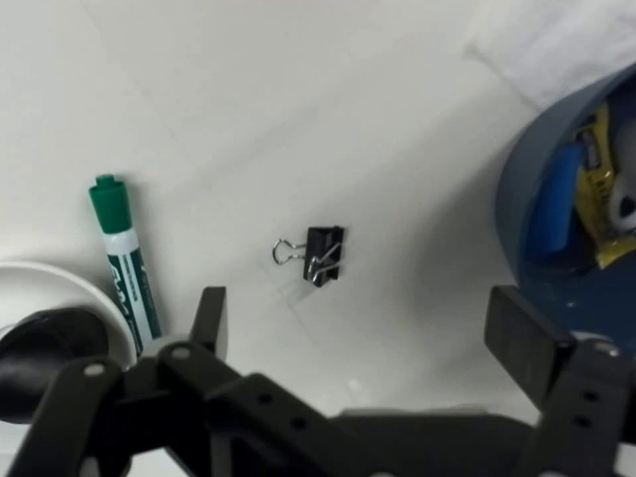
Which side of the yellow packet at x=593, y=186 would you tap to send it away from the middle of the picture, left or right?
Answer: left
If this photo were rotated a quarter turn clockwise, would the green cap at x=107, y=193 end up above or below the yellow packet at x=593, y=186?
Answer: above
